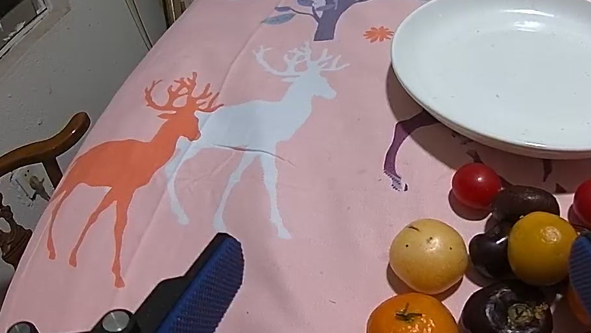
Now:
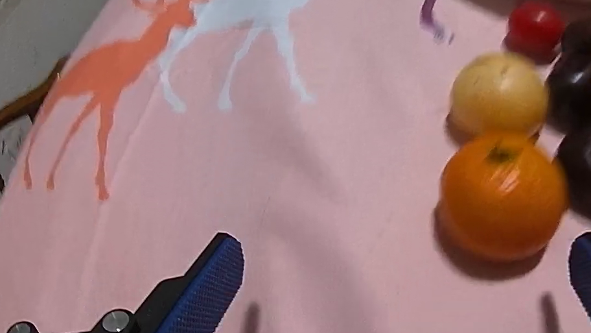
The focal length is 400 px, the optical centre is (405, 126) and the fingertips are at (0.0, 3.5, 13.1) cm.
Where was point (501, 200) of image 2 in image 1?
out of view
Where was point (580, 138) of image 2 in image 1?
[486, 296]
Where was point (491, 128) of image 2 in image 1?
[415, 283]
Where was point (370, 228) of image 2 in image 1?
out of view
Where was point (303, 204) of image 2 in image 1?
[272, 321]
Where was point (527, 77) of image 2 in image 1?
[450, 243]
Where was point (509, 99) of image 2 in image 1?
[430, 263]
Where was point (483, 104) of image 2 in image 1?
[409, 266]
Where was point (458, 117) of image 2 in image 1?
[394, 269]
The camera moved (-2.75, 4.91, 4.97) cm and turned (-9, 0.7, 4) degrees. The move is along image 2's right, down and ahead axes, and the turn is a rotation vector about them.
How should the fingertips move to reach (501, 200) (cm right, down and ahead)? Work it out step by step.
Same point in image 1: out of view, so can't triangulate
Estimated depth: about 12.3 cm
Right of the camera: about 3.1 cm
Down from the camera: about 2.3 cm
Offset = (right, down, depth) - fingertips = (3.1, 2.3, 12.3) - (0.0, 3.5, 13.1) = (3.1, -1.2, -0.8) cm
Would closing now pinch that exact spot? maybe
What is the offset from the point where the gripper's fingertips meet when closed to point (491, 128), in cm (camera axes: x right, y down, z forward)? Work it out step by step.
Same point in image 1: (415, 283)
Lens distortion: too large to triangulate
Estimated depth: about 16.3 cm
Right of the camera = (x - centre x) * depth / focal length = (491 - 405) * 16.3 / 400 = 3.5 cm
Down from the camera = (y - centre y) * depth / focal length = (128 - 126) * 16.3 / 400 = 0.1 cm
Offset = (right, down, depth) - fingertips = (3.5, 0.1, 16.3) - (0.0, 3.5, 13.1) = (3.5, -3.4, 3.2) cm
Would closing now pinch that exact spot? no
